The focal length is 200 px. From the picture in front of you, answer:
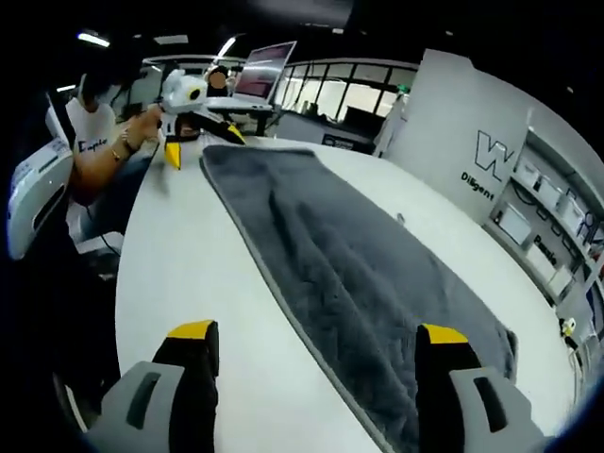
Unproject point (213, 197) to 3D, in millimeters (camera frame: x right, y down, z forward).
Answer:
(-134, -51, 243)

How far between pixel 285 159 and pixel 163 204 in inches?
10.99

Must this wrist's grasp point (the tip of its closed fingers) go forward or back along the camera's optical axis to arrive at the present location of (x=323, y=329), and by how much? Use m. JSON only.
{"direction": "forward", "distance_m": 0.032}

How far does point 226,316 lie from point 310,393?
0.295 ft

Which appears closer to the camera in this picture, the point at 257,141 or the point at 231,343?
the point at 231,343

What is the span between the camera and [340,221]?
0.990ft

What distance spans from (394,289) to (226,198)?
0.811ft

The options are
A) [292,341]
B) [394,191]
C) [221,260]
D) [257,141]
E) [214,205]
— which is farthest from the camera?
[394,191]

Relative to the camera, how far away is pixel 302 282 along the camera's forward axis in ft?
0.629

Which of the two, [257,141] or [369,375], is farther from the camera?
[257,141]

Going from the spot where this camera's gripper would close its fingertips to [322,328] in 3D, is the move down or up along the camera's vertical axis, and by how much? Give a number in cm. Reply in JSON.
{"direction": "down", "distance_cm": 2.6}

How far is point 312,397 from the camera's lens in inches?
4.48

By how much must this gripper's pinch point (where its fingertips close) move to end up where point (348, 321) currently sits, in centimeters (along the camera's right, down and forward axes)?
(2.1, 2.2, 3.8)

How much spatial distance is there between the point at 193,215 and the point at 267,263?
0.109 metres

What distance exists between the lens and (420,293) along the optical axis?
240 mm

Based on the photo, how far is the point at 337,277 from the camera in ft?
0.670

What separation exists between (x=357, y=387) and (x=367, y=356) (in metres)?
0.030

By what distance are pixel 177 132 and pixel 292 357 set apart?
417mm

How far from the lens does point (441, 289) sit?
26.4 cm

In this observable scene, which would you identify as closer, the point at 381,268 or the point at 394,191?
the point at 381,268

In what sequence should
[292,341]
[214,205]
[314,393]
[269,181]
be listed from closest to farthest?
[314,393] < [292,341] < [214,205] < [269,181]

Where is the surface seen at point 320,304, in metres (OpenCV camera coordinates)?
(0.007, 0.064, 0.177)

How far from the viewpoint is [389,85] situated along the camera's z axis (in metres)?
2.009

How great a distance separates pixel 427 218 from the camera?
0.532m

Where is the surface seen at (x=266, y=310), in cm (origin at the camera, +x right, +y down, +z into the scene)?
(-4.0, 6.5, 16.0)

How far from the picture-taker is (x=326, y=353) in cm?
14.5

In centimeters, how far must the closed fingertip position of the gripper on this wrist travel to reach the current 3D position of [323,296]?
5.5
